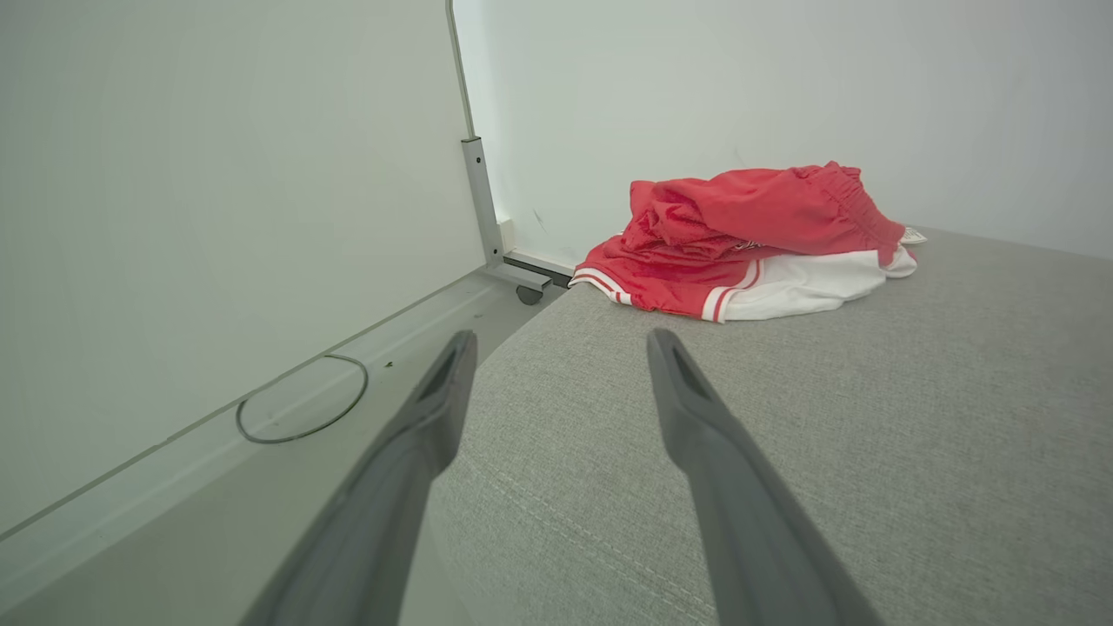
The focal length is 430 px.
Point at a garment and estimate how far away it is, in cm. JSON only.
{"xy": [747, 239], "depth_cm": 31.4}
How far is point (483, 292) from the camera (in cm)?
114.3
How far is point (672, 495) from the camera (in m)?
0.233
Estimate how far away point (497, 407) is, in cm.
31.2
